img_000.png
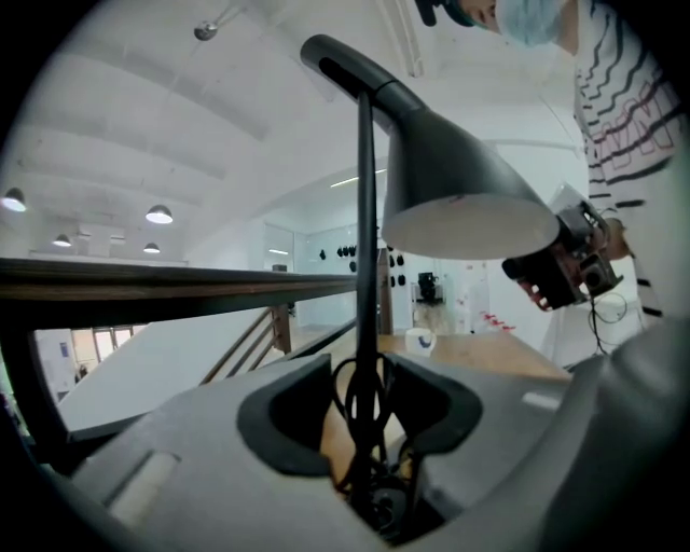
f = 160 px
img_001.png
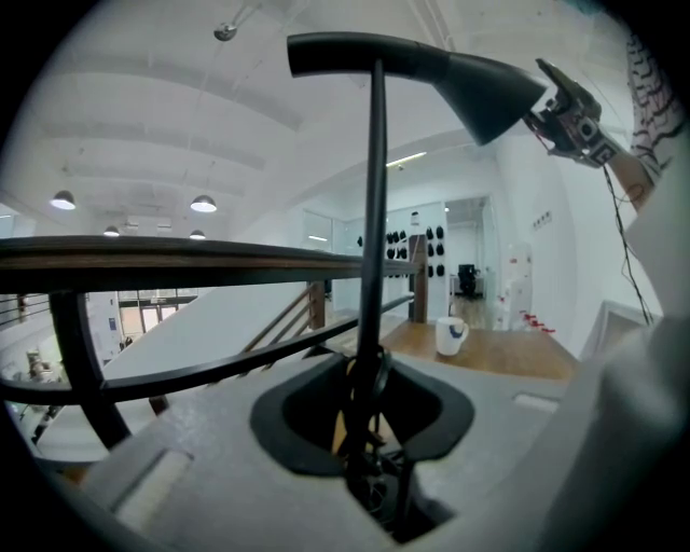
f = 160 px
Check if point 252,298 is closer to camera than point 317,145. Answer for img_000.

Yep.

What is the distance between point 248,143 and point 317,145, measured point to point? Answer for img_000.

215cm.

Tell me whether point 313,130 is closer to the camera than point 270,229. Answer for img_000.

Yep.

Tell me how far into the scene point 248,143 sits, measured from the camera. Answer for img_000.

266cm.

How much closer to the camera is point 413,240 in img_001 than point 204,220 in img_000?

223cm.

